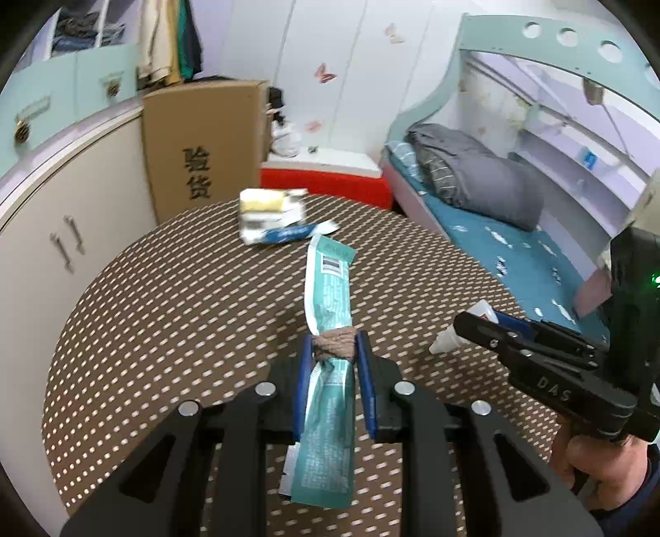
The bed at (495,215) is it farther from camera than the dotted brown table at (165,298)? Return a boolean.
true
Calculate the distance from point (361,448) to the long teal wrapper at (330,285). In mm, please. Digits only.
119
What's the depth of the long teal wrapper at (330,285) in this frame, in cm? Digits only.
14.1
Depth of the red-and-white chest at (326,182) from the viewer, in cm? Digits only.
129.6
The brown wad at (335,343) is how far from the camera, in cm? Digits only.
11.0
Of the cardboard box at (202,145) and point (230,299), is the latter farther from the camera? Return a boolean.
false
